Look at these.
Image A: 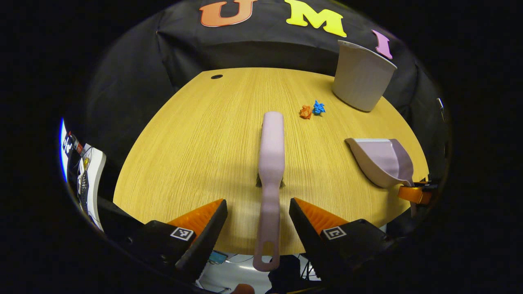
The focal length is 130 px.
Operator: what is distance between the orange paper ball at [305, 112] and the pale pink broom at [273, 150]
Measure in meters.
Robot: 0.171 metres.
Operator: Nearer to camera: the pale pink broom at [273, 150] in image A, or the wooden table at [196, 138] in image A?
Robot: The pale pink broom.
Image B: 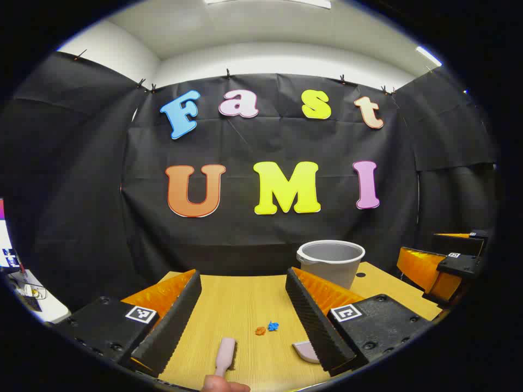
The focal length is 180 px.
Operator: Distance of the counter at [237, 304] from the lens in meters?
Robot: 0.468 metres.
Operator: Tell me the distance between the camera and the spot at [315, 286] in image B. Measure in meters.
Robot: 0.106 metres.
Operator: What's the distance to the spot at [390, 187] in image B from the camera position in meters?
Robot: 0.705 metres.
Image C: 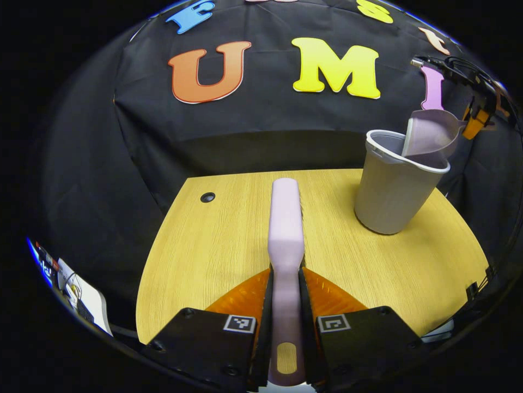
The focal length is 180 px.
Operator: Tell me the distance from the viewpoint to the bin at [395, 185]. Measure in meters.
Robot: 0.252 metres.
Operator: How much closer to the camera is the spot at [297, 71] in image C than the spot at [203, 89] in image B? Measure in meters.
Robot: 0.324 metres.
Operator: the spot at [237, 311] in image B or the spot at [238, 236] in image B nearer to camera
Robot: The spot at [237, 311] in image B.
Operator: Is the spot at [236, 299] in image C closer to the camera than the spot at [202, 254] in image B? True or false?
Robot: True.
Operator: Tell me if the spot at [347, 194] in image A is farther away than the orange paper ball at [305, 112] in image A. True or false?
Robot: False.
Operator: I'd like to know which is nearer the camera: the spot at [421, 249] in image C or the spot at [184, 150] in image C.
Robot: The spot at [421, 249] in image C.
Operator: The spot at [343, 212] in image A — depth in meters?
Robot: 0.151 metres.
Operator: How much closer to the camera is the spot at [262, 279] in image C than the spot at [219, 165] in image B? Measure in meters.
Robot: 0.588 metres.
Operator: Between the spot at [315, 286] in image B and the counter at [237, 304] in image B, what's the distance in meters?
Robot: 0.510 metres.
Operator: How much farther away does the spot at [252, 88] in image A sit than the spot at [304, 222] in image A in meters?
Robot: 0.264 metres.
